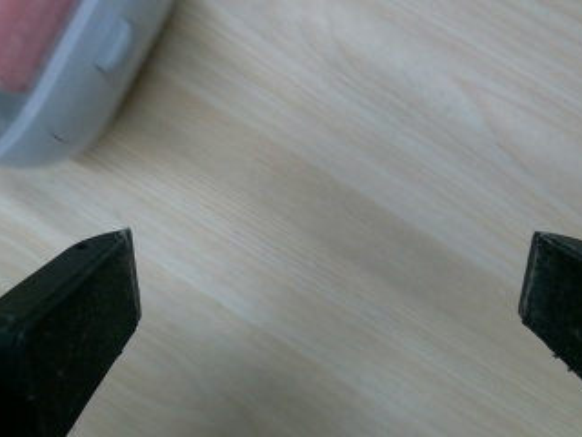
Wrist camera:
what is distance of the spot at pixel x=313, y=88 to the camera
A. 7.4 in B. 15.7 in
A.
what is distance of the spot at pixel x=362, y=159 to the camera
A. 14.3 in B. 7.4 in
B.
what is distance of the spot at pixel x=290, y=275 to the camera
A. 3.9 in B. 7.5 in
B.
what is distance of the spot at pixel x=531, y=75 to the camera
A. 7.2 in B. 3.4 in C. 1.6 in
A.
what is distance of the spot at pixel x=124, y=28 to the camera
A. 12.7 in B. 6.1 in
B.
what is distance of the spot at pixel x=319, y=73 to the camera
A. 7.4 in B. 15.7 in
A.
